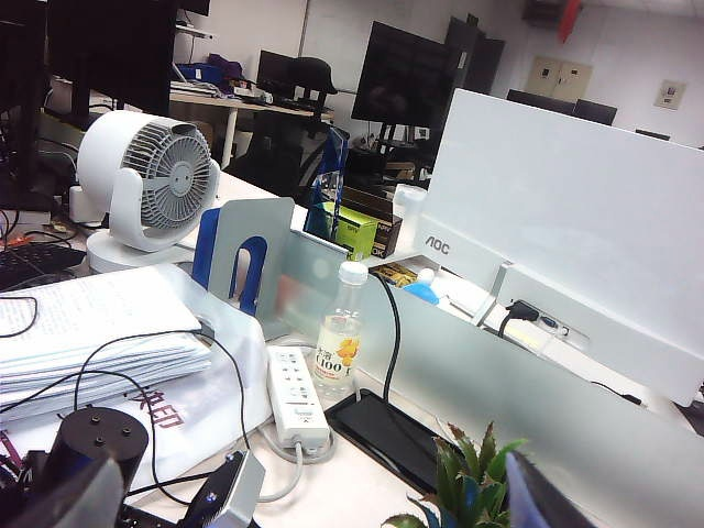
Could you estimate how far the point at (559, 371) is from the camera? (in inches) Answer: 25.2 in
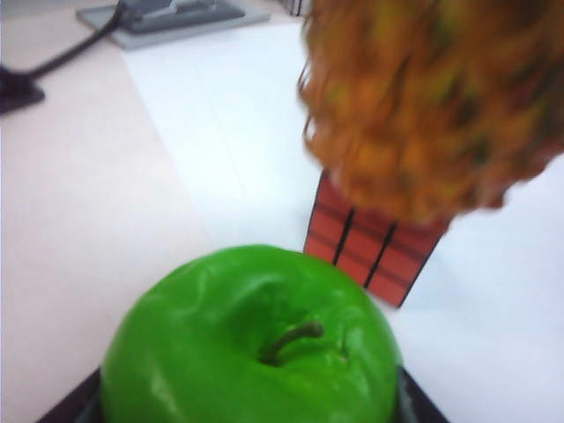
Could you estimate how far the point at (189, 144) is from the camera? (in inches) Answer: 10.7 in
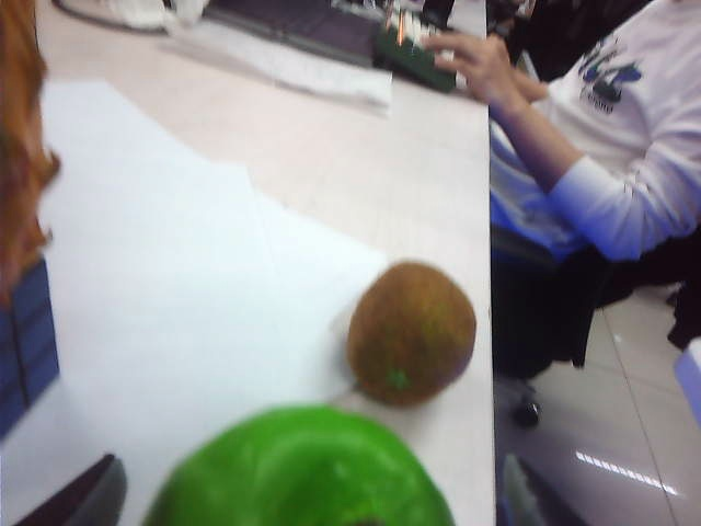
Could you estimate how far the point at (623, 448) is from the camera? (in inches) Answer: 51.5 in
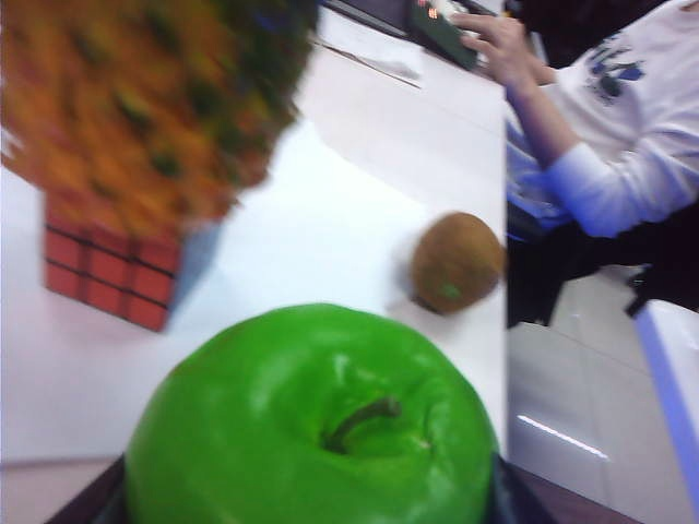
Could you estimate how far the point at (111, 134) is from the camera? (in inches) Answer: 5.5 in
